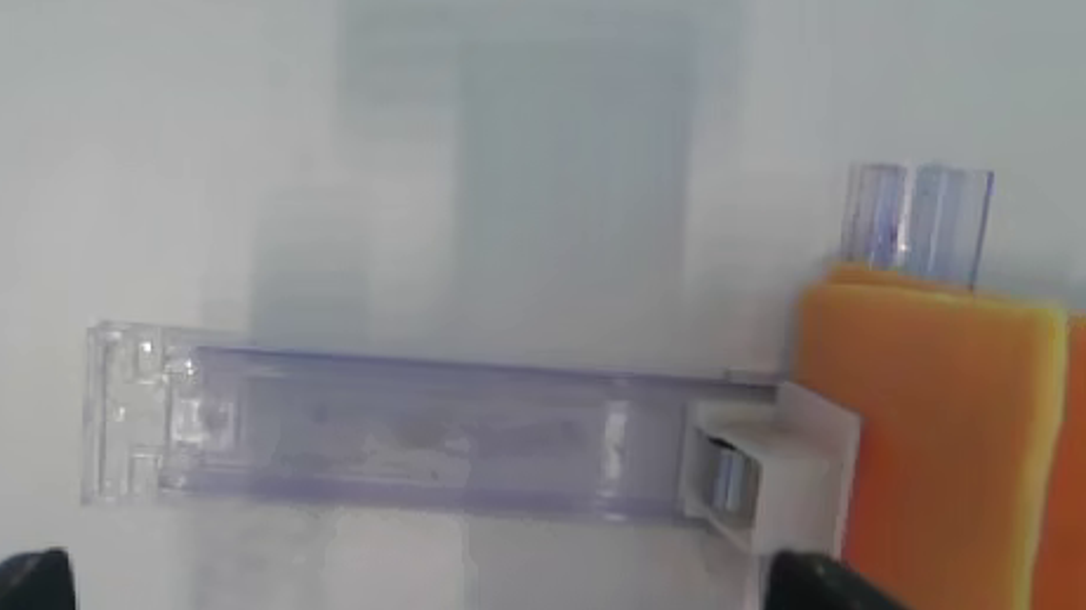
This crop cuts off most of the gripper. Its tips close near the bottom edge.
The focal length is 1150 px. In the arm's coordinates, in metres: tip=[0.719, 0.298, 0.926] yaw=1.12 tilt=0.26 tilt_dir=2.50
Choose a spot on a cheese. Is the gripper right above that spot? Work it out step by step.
Cheese: pixel (936, 458)
Going straight down, the gripper lands at: (376, 383)
Gap right in the picture ~ 0.089 m
Gap up in the picture ~ -0.001 m
Picture right, in the arm's axes = (cos(yaw), sin(yaw)) = (cos(1.12), sin(1.12)) = (0.436, 0.900)
Picture up, in the arm's axes = (-sin(yaw), cos(yaw)) = (-0.900, 0.436)
Move = gap right * picture right + gap up * picture up = 0.089 * (0.436, 0.900) + (-0.001) * (-0.900, 0.436) = (0.040, 0.080) m
New position = tip + move = (0.719, 0.298) + (0.040, 0.080) = (0.759, 0.378) m
Distance to move = sqrt(0.040**2 + 0.080**2) = 0.089 m
Lined up (within 0.02 m)? 0.089 >= 0.02, so no
